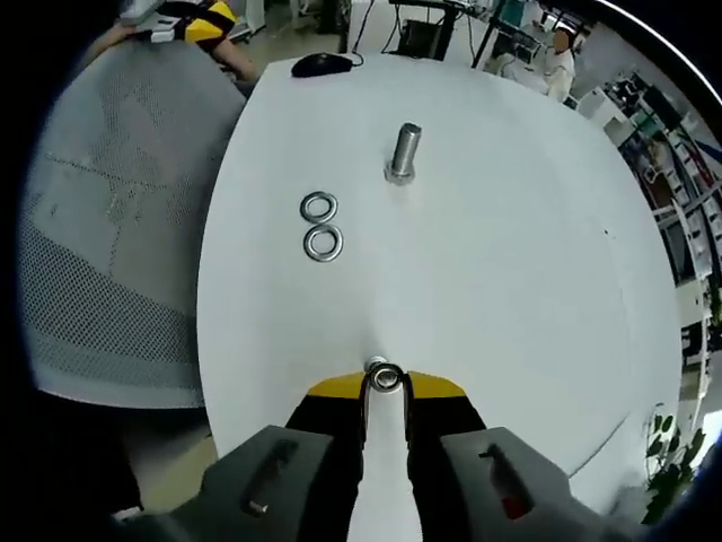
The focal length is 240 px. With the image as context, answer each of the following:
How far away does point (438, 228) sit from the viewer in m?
0.228

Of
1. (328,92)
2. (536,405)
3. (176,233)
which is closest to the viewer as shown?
(536,405)

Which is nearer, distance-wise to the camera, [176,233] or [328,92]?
[176,233]

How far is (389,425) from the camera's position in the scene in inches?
6.50

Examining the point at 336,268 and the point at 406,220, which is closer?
the point at 336,268

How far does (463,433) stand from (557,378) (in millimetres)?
225

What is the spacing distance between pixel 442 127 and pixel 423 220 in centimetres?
17.3

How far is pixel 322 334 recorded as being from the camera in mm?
184

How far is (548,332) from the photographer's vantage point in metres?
0.204

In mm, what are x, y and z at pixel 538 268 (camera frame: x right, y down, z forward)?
(185, -1, 228)

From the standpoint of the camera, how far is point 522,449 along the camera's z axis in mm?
44

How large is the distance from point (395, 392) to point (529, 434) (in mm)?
163

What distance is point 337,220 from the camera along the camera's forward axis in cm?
21.9

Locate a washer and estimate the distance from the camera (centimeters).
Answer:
(385,377), 12.1 centimeters

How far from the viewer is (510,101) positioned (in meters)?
0.371

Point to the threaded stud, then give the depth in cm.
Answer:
(404, 154), 20.5 cm

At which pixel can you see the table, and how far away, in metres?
[508,294], 0.213 metres

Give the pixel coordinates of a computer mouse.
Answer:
[320,66]

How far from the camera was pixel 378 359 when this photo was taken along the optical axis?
0.595ft

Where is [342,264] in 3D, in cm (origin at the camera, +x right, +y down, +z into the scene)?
(-3.0, -0.4, 20.5)

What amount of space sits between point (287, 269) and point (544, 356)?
0.272 meters
